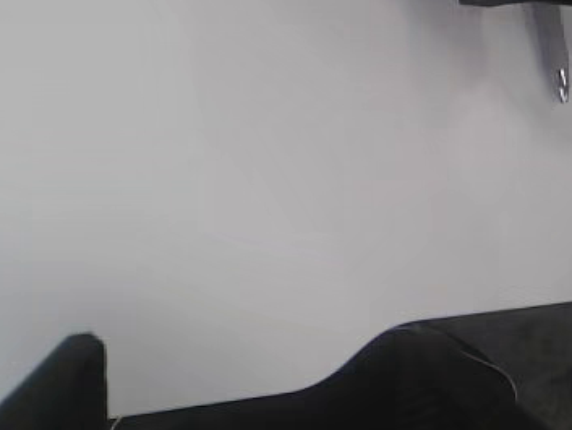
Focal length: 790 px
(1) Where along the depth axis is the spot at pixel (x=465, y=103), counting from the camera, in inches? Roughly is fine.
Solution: 15 in.
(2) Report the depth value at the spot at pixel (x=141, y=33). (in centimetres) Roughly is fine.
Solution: 35 cm.
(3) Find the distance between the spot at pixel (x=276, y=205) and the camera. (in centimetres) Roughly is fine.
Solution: 36 cm.
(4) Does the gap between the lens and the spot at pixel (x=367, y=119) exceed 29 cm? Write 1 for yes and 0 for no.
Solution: 1
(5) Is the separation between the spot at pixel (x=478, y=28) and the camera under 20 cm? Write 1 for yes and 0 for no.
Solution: 0
